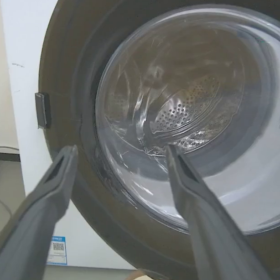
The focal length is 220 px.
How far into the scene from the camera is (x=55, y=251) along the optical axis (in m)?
0.55

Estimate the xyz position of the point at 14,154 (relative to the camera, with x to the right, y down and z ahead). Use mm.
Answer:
(-584, 68, 992)

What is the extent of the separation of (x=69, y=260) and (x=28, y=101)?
431 mm

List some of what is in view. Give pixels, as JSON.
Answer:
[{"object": "glass bowl", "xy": [219, 117]}]

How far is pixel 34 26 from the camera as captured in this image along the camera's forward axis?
330 millimetres

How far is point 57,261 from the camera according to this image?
0.57m

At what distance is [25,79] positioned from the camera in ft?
1.18

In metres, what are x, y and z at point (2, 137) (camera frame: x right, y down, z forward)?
(-0.631, -0.009, 0.972)

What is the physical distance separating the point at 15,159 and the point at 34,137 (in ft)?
2.34

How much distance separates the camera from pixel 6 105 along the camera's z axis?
2.949 feet

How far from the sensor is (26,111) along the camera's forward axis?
1.263 ft

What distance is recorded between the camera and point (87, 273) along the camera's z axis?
59.0cm

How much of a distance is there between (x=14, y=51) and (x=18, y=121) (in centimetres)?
12.4

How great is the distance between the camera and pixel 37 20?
0.33 metres
